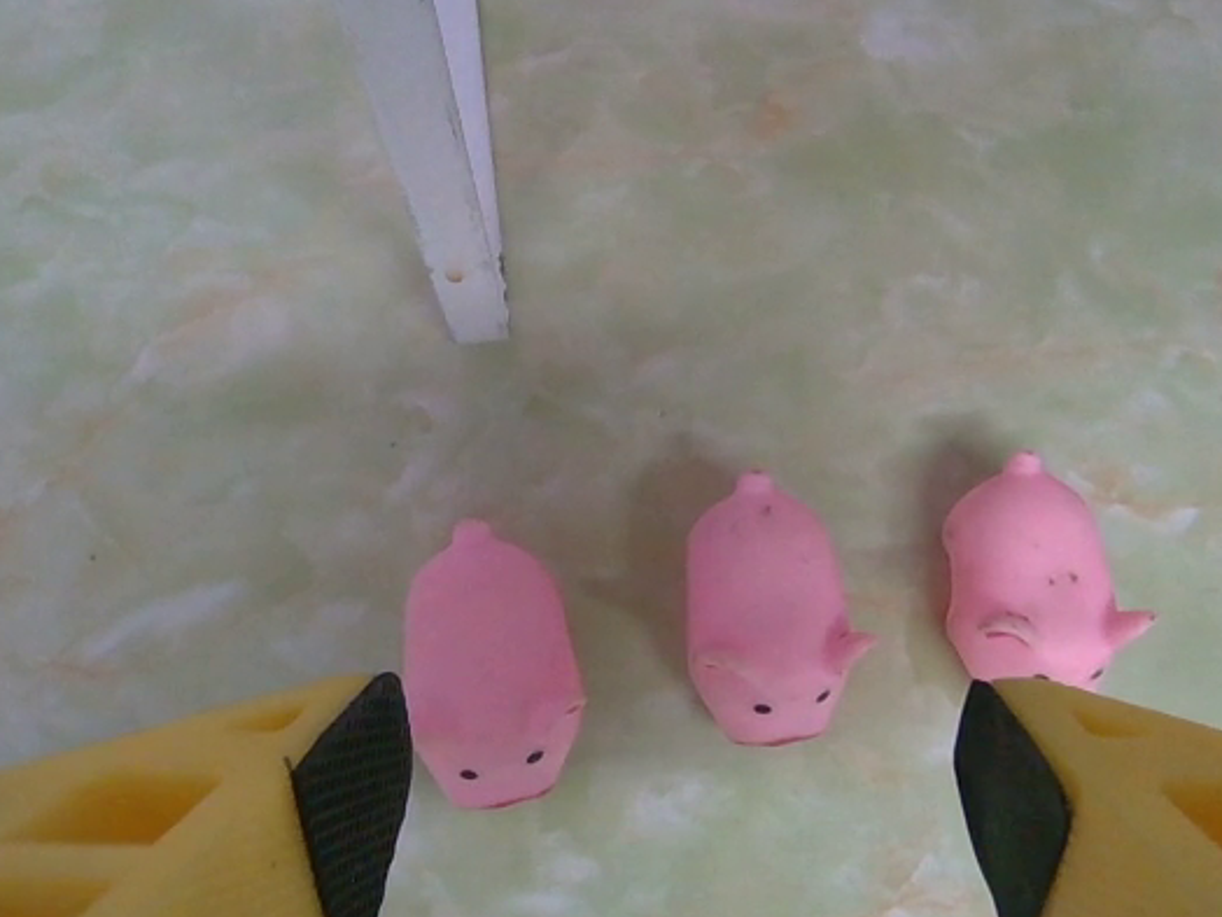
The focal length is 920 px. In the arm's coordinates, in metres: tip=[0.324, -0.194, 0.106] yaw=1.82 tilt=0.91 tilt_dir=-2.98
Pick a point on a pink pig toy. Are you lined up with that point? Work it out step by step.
Pink pig toy: at (493, 682)
Where the gripper would land if lowered straight down: (638, 709)
Error right in the image ≈ -0.026 m
Error up in the image ≈ 0.003 m
Image right, in the arm's axes = (cos(yaw), sin(yaw)) = (cos(1.82), sin(1.82)) = (-0.247, 0.969)
Image up, in the arm's axes = (-sin(yaw), cos(yaw)) = (-0.969, -0.247)
Move = error right × image right + error up × image up = -0.026 × (-0.247, 0.969) + 0.003 × (-0.969, -0.247) = (0.004, -0.026) m
New position = tip + move = (0.324, -0.194) + (0.004, -0.026) = (0.328, -0.220) m
Length of the move = √(0.004² + (-0.026)²) = 0.026 m
Lined up (within 0.02 m)? 0.026 ≥ 0.02, so no
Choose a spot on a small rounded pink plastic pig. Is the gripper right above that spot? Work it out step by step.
Small rounded pink plastic pig: at (773, 645)
Where the gripper would land if lowered straight down: (638, 709)
Error right in the image ≈ 0.022 m
Error up in the image ≈ 0.010 m
Image right, in the arm's axes = (cos(yaw), sin(yaw)) = (cos(1.82), sin(1.82)) = (-0.247, 0.969)
Image up, in the arm's axes = (-sin(yaw), cos(yaw)) = (-0.969, -0.247)
Move = error right × image right + error up × image up = 0.022 × (-0.247, 0.969) + 0.010 × (-0.969, -0.247) = (-0.015, 0.019) m
New position = tip + move = (0.324, -0.194) + (-0.015, 0.019) = (0.309, -0.175) m
Length of the move = √((-0.015)² + 0.019²) = 0.024 m
Lined up (within 0.02 m)? 0.024 ≥ 0.02, so no
